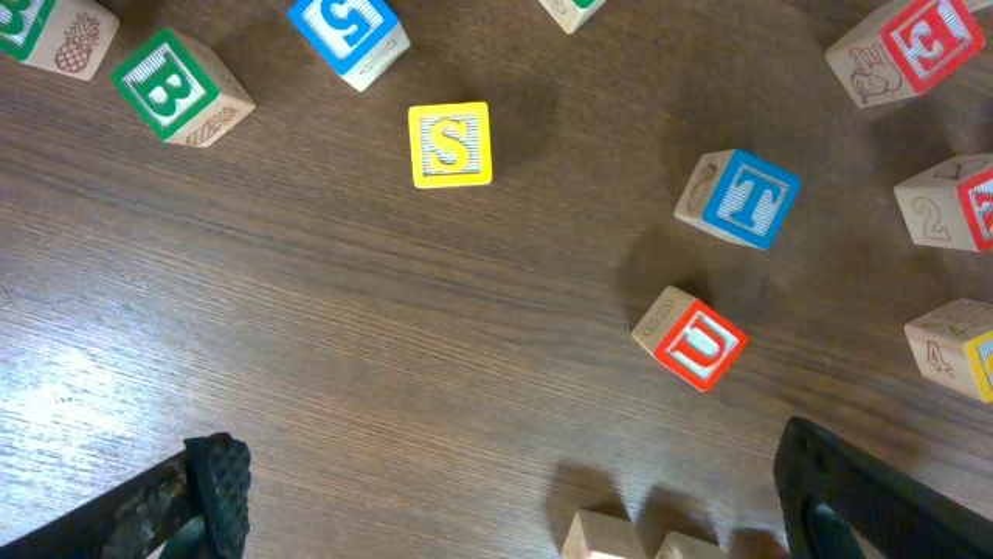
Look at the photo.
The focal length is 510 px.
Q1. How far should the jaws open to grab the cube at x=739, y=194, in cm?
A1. Approximately 4.0 centimeters.

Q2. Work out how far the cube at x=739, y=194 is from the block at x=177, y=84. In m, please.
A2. About 0.217 meters, straight-line.

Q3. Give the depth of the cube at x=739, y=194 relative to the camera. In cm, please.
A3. About 19.5 centimeters.

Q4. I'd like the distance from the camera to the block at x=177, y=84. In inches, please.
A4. The block at x=177, y=84 sits about 7.3 inches away.

